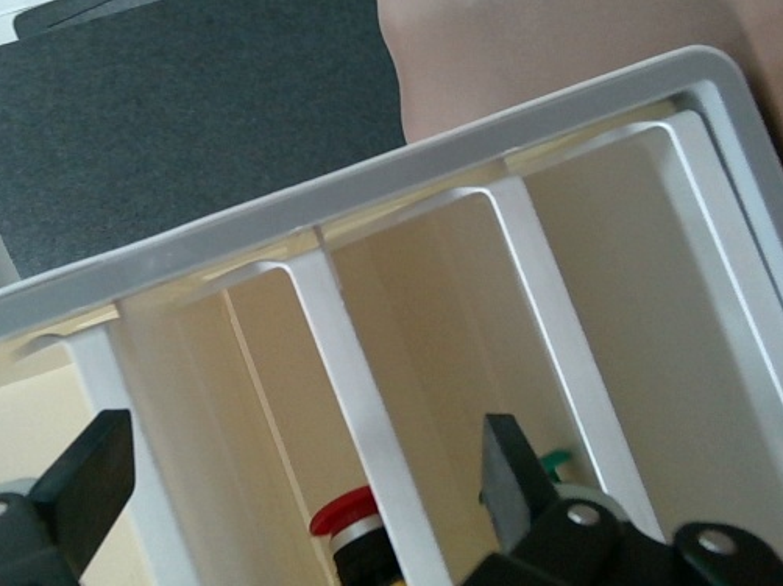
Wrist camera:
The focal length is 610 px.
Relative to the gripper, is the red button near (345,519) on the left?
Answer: No.
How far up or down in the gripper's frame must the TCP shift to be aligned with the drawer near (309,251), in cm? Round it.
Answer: 5 up
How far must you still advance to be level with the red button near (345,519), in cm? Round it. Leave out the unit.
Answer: 8
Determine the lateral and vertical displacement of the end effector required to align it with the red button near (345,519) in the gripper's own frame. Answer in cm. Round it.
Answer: 1 to the right, 7 down
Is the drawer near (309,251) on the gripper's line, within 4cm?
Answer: No.
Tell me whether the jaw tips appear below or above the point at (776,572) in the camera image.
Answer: Above.
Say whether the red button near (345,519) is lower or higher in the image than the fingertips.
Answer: Lower.
